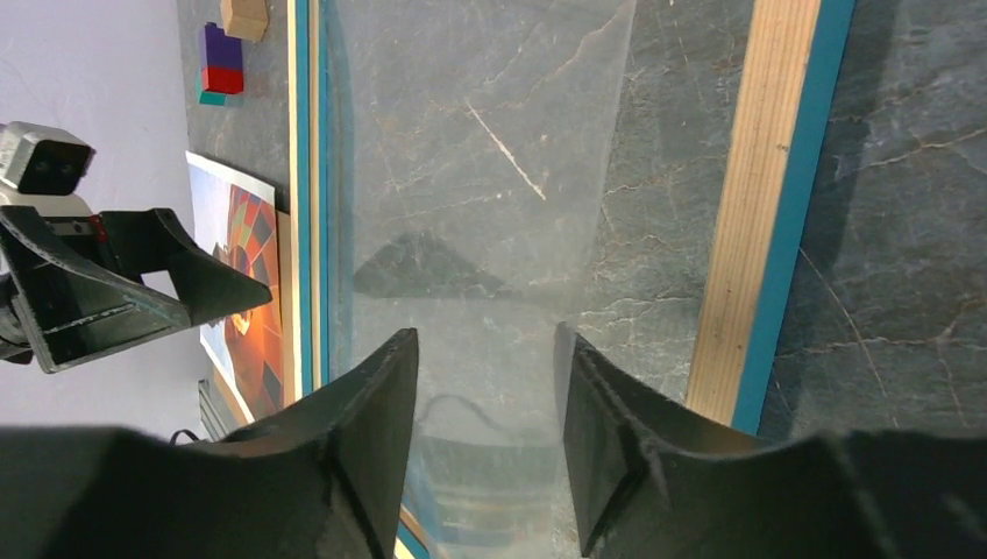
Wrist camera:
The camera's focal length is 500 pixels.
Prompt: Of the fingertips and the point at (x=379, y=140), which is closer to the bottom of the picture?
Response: the fingertips

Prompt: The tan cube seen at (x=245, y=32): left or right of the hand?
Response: left

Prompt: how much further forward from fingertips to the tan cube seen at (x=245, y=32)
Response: 36.3 cm

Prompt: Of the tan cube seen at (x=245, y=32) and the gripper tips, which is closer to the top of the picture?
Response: the tan cube seen at (x=245, y=32)

